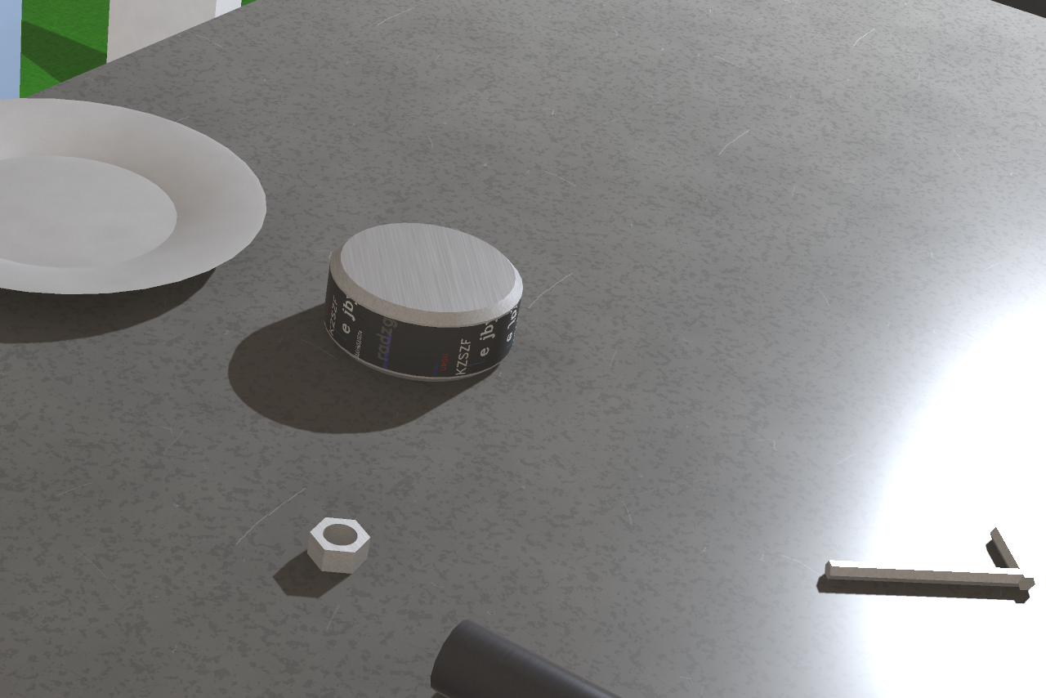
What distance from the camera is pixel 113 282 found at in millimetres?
793

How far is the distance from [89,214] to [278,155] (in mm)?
124

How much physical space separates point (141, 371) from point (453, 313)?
13.1 cm

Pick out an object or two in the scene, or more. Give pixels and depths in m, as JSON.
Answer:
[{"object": "hex key", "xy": [942, 573], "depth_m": 0.726}, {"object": "can", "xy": [422, 302], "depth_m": 0.779}]

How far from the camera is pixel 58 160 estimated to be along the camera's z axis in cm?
89.7

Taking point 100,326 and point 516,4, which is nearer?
point 100,326

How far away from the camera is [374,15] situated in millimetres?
1129

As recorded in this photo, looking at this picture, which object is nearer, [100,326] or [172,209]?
[100,326]

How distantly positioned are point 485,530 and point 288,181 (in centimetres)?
28.5

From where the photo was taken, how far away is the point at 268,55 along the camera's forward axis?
3.457ft

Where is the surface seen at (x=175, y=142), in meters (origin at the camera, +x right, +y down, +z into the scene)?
(-0.172, -0.102, 0.914)

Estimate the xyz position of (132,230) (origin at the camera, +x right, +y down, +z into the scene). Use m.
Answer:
(-0.180, -0.054, 0.851)

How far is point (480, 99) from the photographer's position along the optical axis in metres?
1.050

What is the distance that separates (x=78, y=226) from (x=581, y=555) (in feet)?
0.977

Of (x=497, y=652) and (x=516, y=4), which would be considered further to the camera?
(x=516, y=4)

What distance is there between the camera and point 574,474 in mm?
752

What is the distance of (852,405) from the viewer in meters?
0.833

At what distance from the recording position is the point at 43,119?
35.96 inches
